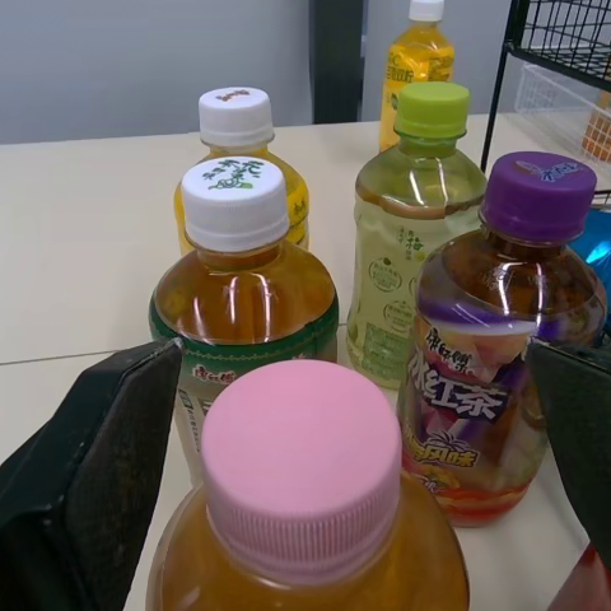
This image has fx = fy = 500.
> Tell me how far into the scene the pink cap at pixel 301,442 sits, measured from the camera. Report lengths in centimetres.
7.5 cm
> What would you say the width of the pink cap at pixel 301,442 is, in centimetres?
2.8 cm
> Camera distance of the pink-capped bottle at pixel 306,518, in centimetres?
6.7 cm
> What's the white cap at pixel 236,209's width, in centimetres?
3.1 cm
> Straight-line distance, the small yellow bottle at pixel 421,54 to the pink-capped bottle at pixel 306,518, in centimetres?
47.2 cm
